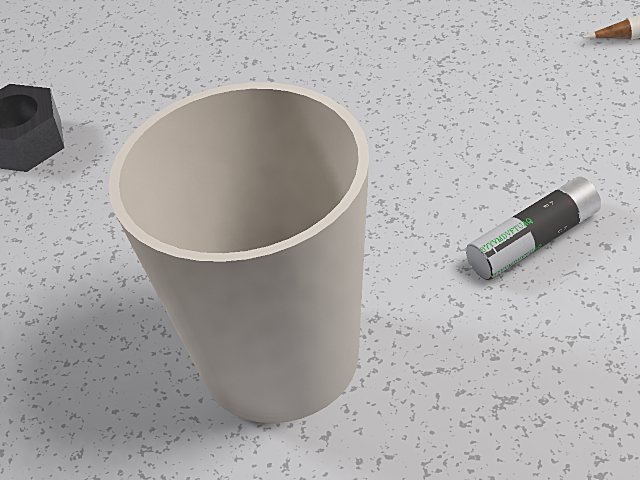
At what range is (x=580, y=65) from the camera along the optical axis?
0.513 metres

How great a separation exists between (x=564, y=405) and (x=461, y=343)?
41 mm

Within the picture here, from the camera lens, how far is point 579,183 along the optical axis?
44.6 cm

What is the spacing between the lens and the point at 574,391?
0.402m

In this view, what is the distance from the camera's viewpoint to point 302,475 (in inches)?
15.42

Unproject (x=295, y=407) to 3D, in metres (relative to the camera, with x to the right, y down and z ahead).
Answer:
(-0.008, 0.052, 0.400)

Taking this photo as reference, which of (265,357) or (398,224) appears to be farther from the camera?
(398,224)

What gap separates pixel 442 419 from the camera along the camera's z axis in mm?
400

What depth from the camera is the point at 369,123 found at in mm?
503

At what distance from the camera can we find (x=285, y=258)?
0.341m

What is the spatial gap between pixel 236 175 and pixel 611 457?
144 millimetres

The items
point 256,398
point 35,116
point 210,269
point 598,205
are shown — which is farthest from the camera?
point 35,116

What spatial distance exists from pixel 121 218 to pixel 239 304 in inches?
1.59

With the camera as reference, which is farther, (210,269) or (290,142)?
(290,142)

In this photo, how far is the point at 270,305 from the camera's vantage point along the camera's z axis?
355 mm

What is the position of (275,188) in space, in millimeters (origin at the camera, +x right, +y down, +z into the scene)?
(-14, -16, 409)

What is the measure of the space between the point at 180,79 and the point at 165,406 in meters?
0.171

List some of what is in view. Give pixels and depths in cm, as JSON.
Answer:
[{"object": "cup", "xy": [246, 197], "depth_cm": 41.1}, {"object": "battery", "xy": [533, 228], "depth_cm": 43.5}]
